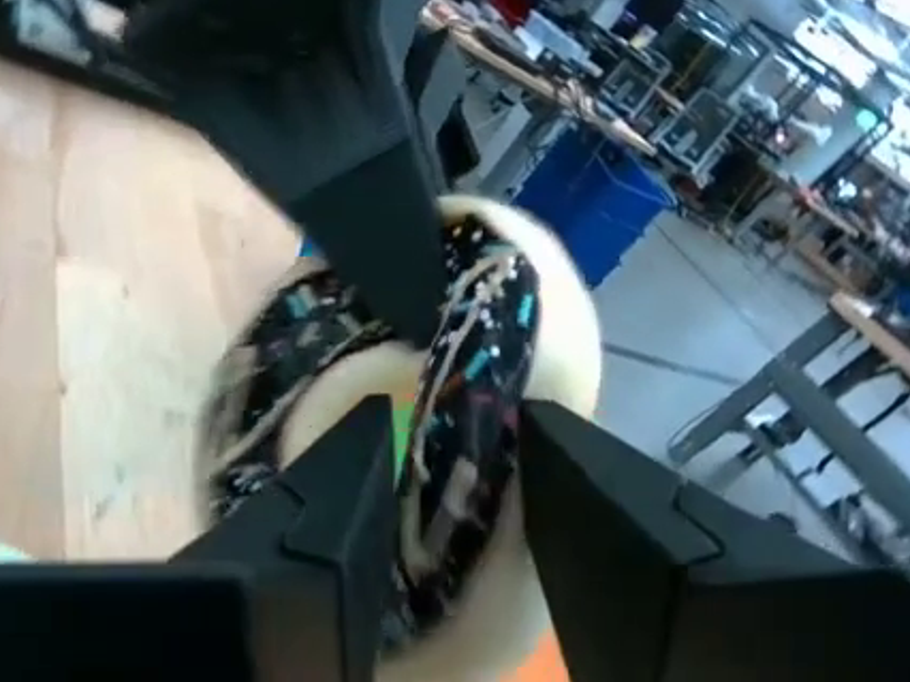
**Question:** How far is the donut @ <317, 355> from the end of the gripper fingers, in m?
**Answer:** My estimate: 0.036 m.

